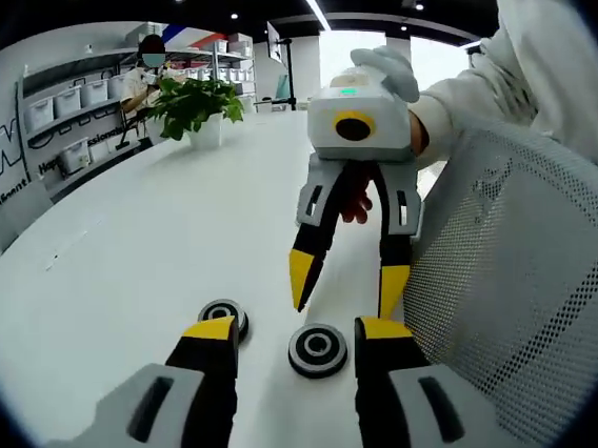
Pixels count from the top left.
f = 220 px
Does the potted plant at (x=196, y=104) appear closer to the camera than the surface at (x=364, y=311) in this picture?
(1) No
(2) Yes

(1) No

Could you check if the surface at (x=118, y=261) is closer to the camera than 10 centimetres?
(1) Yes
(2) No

(2) No

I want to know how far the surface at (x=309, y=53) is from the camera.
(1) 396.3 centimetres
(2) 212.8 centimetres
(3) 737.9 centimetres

(1) 396.3 centimetres

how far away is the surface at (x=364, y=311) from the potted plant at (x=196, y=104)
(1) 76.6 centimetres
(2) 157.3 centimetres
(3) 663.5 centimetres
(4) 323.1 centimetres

(1) 76.6 centimetres

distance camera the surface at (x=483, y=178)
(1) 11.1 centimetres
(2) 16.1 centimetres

(2) 16.1 centimetres

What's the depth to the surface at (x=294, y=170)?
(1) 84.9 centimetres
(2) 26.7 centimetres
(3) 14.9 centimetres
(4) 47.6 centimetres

(4) 47.6 centimetres

